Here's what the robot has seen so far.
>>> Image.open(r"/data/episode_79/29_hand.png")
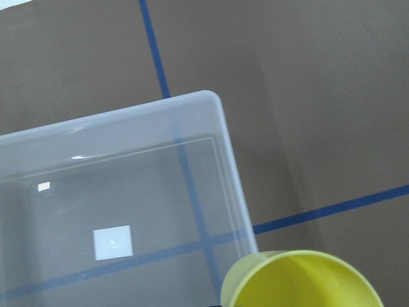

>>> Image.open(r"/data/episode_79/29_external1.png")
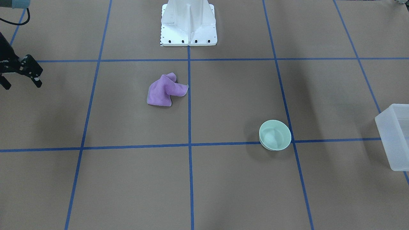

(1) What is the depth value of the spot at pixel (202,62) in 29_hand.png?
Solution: 41.7 cm.
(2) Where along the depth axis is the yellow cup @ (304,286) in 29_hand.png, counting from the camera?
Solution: 21.9 cm.
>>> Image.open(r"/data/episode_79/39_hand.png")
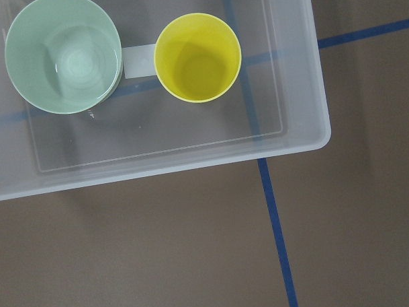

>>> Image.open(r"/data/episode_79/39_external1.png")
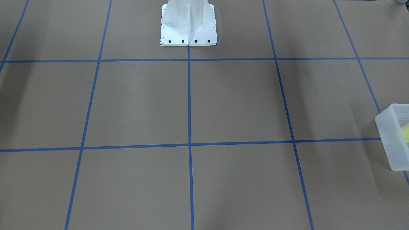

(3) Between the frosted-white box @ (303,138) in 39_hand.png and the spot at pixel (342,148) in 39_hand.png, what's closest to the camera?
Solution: The frosted-white box @ (303,138) in 39_hand.png.
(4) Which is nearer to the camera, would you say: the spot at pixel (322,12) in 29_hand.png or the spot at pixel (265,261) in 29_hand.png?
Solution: The spot at pixel (265,261) in 29_hand.png.
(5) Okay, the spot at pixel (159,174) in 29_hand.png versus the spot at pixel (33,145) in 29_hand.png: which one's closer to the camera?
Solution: The spot at pixel (33,145) in 29_hand.png.
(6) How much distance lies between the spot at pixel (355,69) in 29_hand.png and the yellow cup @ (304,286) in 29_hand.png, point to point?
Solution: 29.2 cm.
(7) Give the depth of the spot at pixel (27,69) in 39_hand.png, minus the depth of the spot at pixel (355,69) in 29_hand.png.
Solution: -6.2 cm.
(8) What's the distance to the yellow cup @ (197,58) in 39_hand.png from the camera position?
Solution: 35.0 cm.
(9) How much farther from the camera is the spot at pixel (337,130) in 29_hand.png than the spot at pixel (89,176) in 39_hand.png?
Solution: 7.6 cm.
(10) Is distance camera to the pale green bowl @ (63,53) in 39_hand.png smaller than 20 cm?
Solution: Nope.
